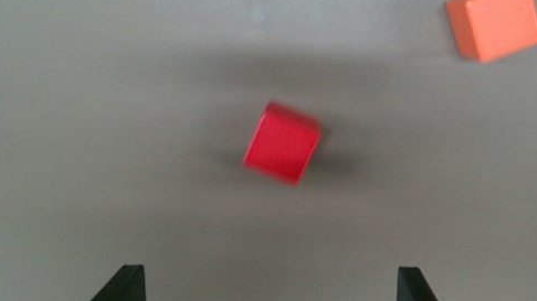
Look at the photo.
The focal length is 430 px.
How far to go forward till I'm level with the red cube at <287, 135>?
Answer:
Approx. 7.1 inches.
Shift needed to aim at the red cube at <287, 135>, excluding any forward motion?
Answer:
Right 0.0 inches, up 1.2 inches.
